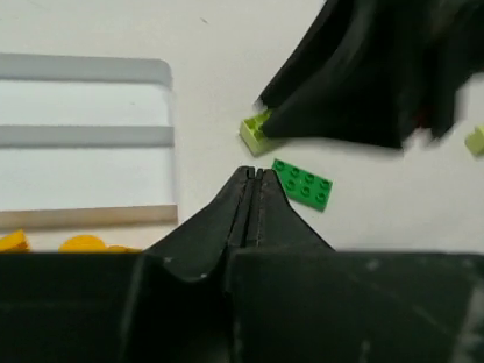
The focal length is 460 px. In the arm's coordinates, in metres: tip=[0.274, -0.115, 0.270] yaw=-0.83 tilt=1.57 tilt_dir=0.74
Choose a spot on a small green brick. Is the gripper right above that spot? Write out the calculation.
Small green brick: at (251, 132)
Going straight down, the gripper lands at: (181, 357)
Gap right in the image ≈ 0.040 m
Gap up in the image ≈ 0.203 m
Image right, in the arm's axes = (cos(yaw), sin(yaw)) = (cos(-0.83), sin(-0.83)) = (0.675, -0.738)
Image up, in the arm's axes = (-sin(yaw), cos(yaw)) = (0.738, 0.675)
Move = gap right · image right + gap up · image up = 0.040 · (0.675, -0.738) + 0.203 · (0.738, 0.675) = (0.177, 0.108) m
Goal = tip + move = (0.274, -0.115) + (0.177, 0.108) = (0.451, -0.007) m
Distance to move = √(0.177² + 0.108²) = 0.207 m
Lined up (within 0.02 m)? 0.207 ≥ 0.02, so no
